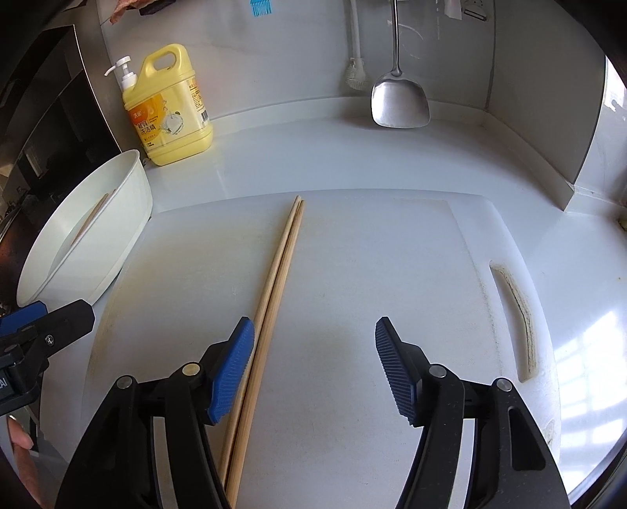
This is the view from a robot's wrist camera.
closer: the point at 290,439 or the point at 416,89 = the point at 290,439
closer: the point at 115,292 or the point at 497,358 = the point at 497,358
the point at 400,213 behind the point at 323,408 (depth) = 8 cm
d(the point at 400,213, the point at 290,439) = 19 cm
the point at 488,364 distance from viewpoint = 11 cm
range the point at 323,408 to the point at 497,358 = 11 cm
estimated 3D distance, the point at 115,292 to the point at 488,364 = 32 cm
